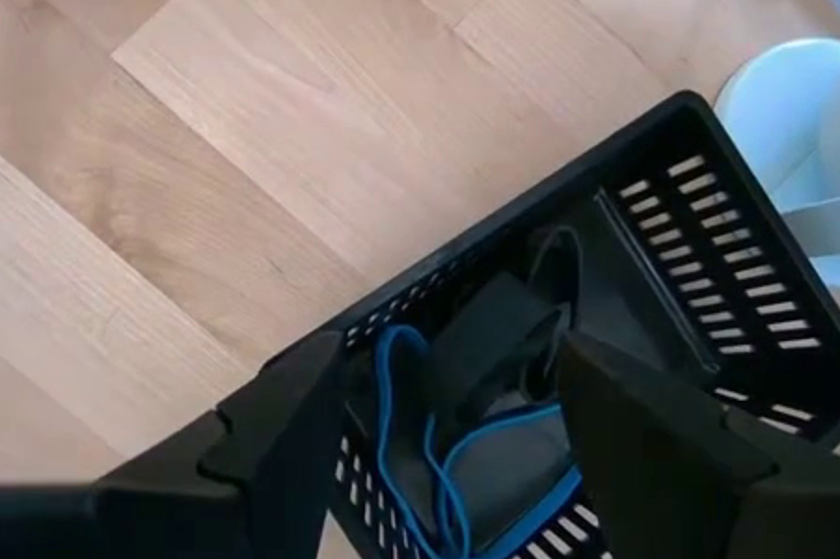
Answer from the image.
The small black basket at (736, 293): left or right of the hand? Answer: right
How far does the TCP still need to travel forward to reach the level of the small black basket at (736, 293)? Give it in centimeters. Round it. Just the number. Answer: 9
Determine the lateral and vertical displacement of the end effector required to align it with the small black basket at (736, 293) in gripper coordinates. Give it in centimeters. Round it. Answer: 10 to the right; 3 down
